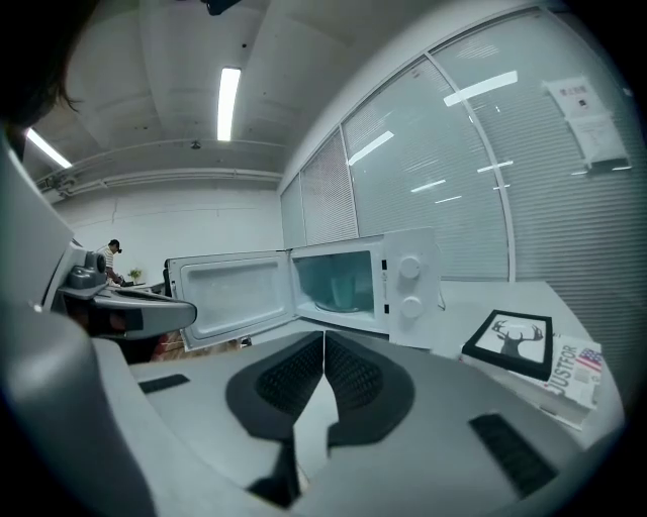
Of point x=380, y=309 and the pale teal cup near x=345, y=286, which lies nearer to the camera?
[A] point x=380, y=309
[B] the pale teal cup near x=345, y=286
A
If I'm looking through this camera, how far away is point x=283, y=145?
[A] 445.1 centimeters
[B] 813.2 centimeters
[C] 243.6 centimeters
C
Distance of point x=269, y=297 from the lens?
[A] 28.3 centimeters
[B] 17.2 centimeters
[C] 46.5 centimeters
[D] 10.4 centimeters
C
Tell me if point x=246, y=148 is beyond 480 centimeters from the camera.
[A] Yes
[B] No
B
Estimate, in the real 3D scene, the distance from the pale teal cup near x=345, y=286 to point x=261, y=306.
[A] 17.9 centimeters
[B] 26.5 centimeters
B
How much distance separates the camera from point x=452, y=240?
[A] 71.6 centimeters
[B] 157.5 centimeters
A
